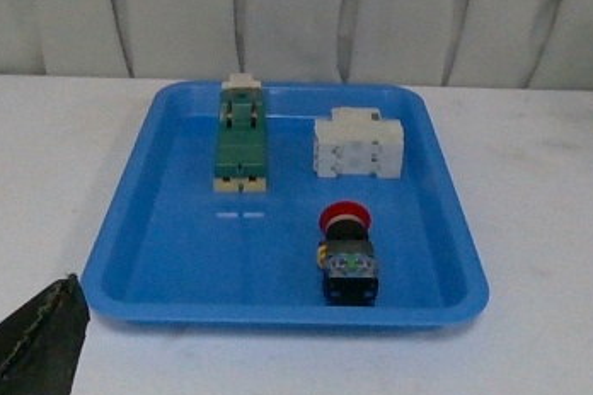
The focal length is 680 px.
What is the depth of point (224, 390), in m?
0.40
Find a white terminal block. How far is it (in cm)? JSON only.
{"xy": [355, 142], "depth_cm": 58.0}
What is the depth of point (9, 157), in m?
0.61
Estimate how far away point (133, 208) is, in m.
0.51
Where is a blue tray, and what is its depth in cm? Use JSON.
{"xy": [184, 252], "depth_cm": 50.7}
